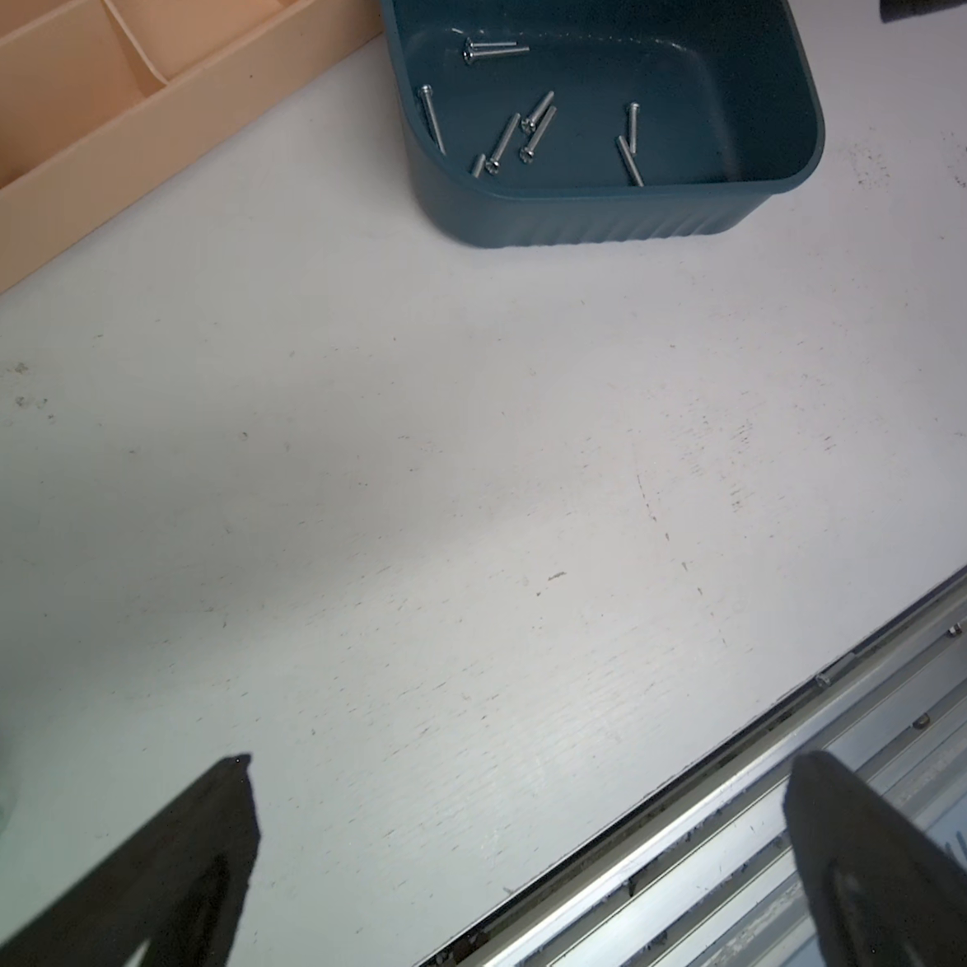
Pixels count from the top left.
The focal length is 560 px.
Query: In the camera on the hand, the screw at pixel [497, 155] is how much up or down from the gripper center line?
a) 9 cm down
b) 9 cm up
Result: b
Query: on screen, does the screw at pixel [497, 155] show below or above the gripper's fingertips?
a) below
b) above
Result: b
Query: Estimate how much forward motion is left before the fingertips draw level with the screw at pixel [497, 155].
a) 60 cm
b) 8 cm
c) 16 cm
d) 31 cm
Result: d
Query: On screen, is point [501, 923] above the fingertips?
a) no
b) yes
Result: a
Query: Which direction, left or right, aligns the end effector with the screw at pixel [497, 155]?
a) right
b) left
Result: b
